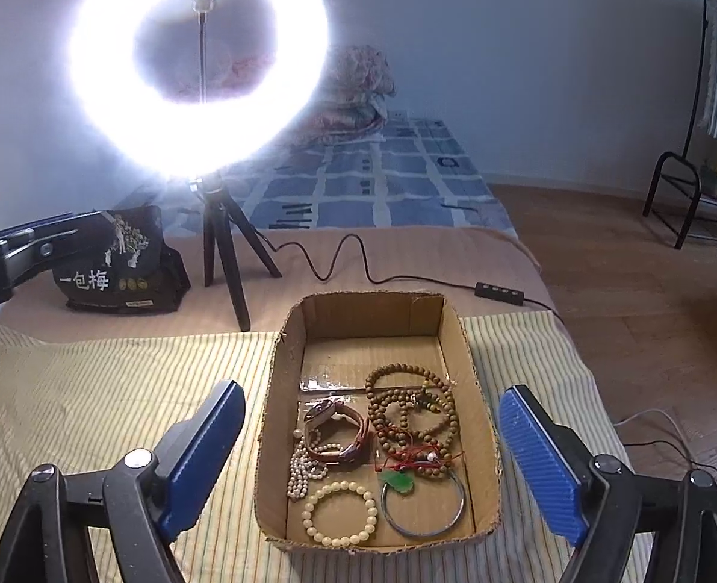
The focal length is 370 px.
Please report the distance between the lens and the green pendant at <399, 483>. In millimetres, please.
279
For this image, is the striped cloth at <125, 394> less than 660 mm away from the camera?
Yes
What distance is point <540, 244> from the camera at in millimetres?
1225
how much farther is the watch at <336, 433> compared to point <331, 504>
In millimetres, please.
59
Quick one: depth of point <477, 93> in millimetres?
1411
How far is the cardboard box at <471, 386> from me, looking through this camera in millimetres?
309
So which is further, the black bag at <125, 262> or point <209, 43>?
black bag at <125, 262>
